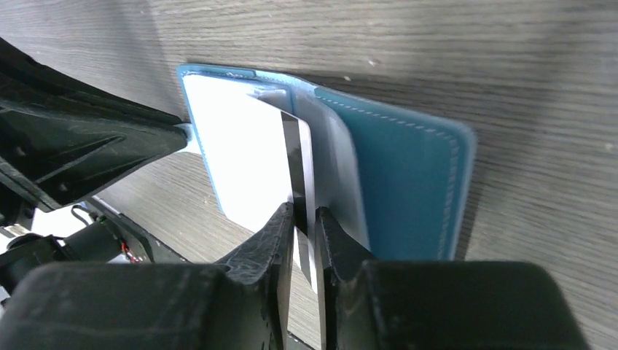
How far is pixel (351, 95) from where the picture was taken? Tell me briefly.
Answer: Seen from the camera, pixel (351, 95) lies at a depth of 115 millimeters.
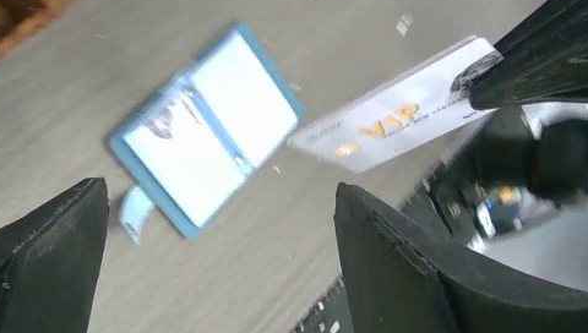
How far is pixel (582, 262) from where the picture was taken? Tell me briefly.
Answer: Seen from the camera, pixel (582, 262) lies at a depth of 815 millimeters.
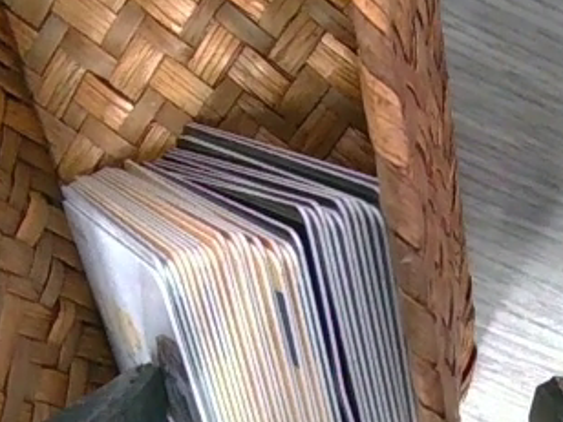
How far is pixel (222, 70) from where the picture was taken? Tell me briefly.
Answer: Seen from the camera, pixel (222, 70) lies at a depth of 177 millimeters.
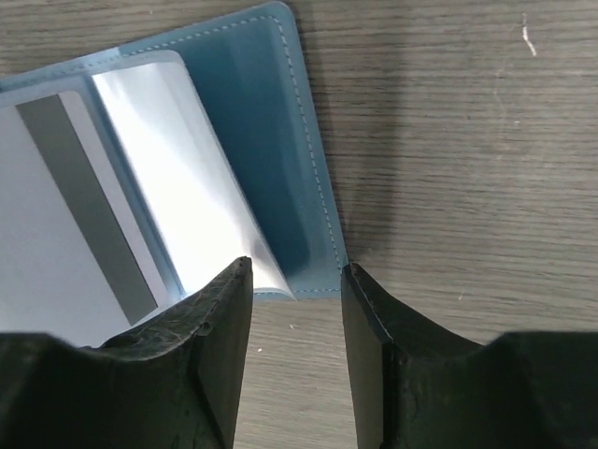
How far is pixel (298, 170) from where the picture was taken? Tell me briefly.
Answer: Seen from the camera, pixel (298, 170) lies at a depth of 140 millimeters.
